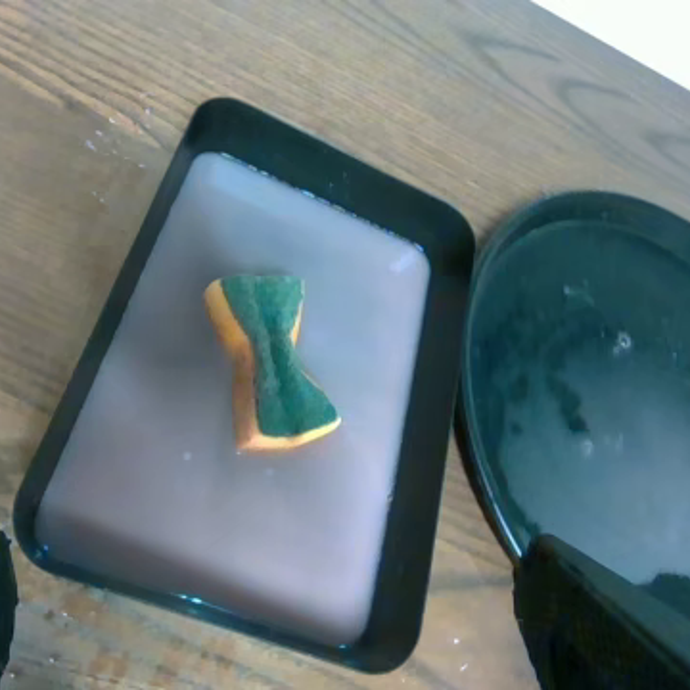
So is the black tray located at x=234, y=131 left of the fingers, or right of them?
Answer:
Compared with the jaws, the black tray located at x=234, y=131 is off to the left.
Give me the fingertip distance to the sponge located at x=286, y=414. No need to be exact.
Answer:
The gap between the jaw tips and the sponge located at x=286, y=414 is about 0.21 m.
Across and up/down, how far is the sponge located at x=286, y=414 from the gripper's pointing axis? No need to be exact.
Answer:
The sideways and vertical offset from the gripper's axis to the sponge located at x=286, y=414 is 0.01 m right and 0.09 m down.
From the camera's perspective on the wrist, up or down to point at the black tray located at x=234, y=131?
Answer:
In my own camera frame, to point at the black tray located at x=234, y=131 I have to go up.
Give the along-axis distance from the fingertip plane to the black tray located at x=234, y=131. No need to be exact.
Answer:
The remaining forward travel before the fingers are even with the black tray located at x=234, y=131 is 0.32 m.
